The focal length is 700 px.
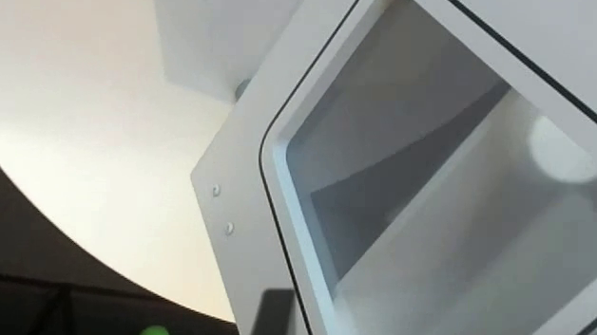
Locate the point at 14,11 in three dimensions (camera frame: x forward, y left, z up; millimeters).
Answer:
(416, 159, 87)

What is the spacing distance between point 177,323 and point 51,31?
147.4cm

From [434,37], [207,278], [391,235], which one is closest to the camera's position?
[391,235]

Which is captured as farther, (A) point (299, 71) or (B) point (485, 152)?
(A) point (299, 71)

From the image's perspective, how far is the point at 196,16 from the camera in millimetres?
448

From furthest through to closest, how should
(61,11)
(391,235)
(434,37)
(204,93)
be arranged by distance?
(204,93) > (61,11) > (434,37) > (391,235)

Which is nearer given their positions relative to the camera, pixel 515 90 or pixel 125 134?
pixel 515 90

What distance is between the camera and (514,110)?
27.9cm

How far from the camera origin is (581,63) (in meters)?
0.24

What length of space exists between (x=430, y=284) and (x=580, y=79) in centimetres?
14.6

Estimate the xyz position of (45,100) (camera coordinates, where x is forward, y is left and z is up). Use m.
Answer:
(0.457, 0.158, 0.042)

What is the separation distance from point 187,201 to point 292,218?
0.21 meters

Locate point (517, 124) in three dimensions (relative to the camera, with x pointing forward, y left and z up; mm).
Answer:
(285, -91, 18)

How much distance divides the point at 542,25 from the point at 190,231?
372mm

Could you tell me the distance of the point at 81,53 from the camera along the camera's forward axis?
44.4cm

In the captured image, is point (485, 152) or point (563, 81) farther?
point (485, 152)

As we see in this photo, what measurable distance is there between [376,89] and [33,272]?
1.35 m

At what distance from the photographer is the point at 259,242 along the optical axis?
374mm

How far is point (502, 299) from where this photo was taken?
37.8 centimetres

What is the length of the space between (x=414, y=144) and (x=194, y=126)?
0.562 feet

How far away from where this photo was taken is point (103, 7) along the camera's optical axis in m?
0.43

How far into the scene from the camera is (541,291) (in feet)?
1.27

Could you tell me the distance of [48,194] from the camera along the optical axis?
50.3 centimetres
